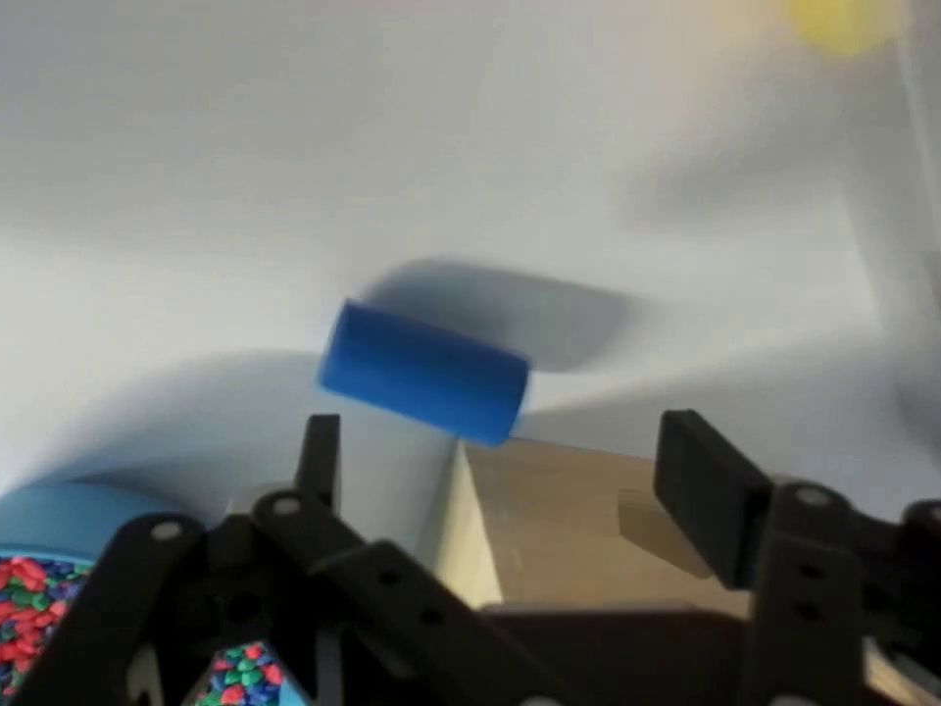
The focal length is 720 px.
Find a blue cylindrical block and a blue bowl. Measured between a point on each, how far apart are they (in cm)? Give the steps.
Blue cylindrical block: at (413, 369), depth ≈ 22.8 cm
Blue bowl: at (56, 523), depth ≈ 22.2 cm
Gap across the image ≈ 12.0 cm
Depth gap = 22.8 - 22.2 = 0.6 cm
Total distance = sqrt(gap across the image^2 + depth gap^2) = sqrt(12.0^2 + 0.6^2) = 12.0 cm
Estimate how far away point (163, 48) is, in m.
0.197
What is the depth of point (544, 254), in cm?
23.5
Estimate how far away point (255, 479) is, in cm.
27.5
